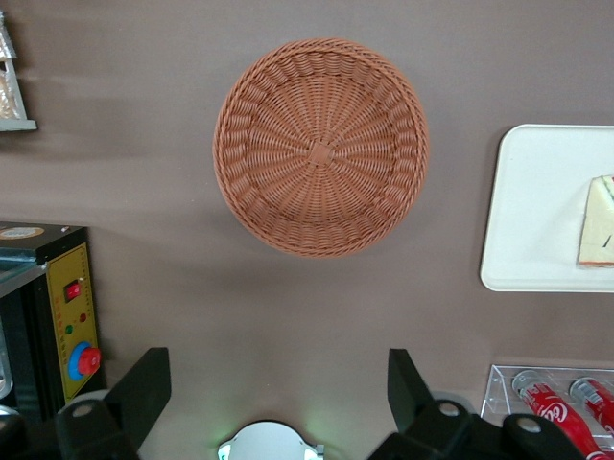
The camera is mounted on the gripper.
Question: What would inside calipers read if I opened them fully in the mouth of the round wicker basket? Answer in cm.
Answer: Around 27.3 cm

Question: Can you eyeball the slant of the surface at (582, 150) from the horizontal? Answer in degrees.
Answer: Around 1°

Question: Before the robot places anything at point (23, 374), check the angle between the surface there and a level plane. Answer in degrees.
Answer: Around 6°

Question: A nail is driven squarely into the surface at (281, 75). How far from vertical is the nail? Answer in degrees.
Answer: Around 56°

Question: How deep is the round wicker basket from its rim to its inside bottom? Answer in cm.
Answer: Around 4.6 cm

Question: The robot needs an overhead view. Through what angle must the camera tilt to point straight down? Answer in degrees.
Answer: Around 16°

